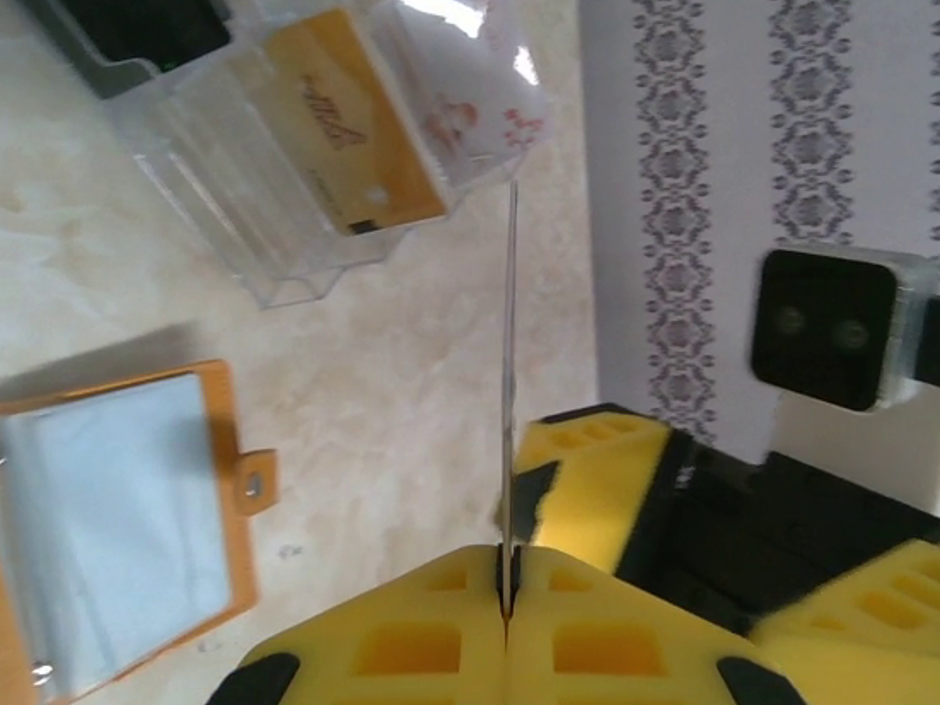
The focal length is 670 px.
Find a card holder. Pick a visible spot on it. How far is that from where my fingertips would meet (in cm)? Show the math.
Where the fingertips would meet: pixel (507, 583), depth ≈ 9.4 cm
Card holder: pixel (106, 521), depth ≈ 22.0 cm
Forward = object depth - fingertip depth = 22.0 - 9.4 = 12.6 cm
Right of the fingertips ≈ -13.1 cm
Down from the fingertips ≈ 2.6 cm
Distance = √(forward² + right² + down²) = √(12.6² + (-13.1)² + 2.6²) = 18.4 cm
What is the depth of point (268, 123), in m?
0.266
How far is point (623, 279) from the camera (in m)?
0.737
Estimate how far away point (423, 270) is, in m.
0.415
